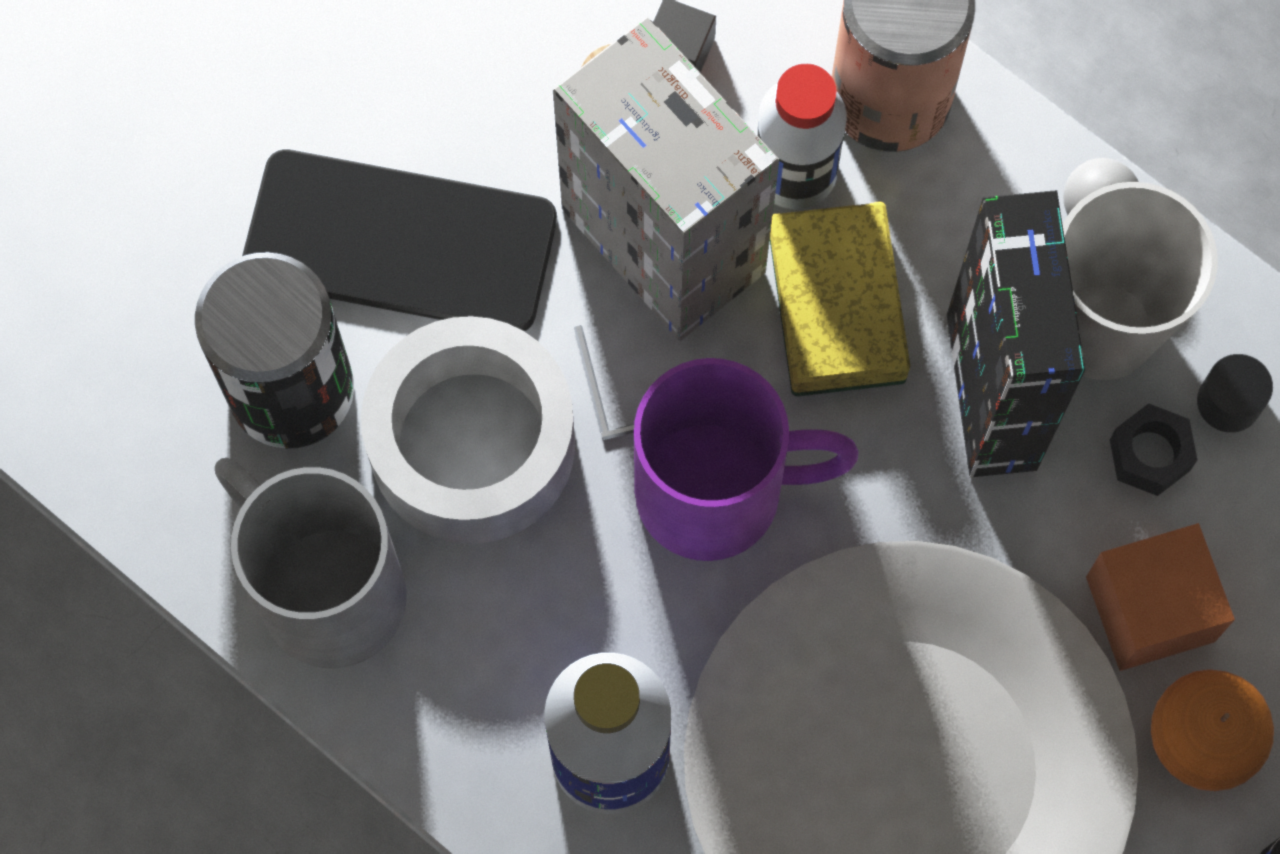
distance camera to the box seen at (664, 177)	1.36 m
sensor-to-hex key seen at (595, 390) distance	1.49 m
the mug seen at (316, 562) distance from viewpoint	1.46 m
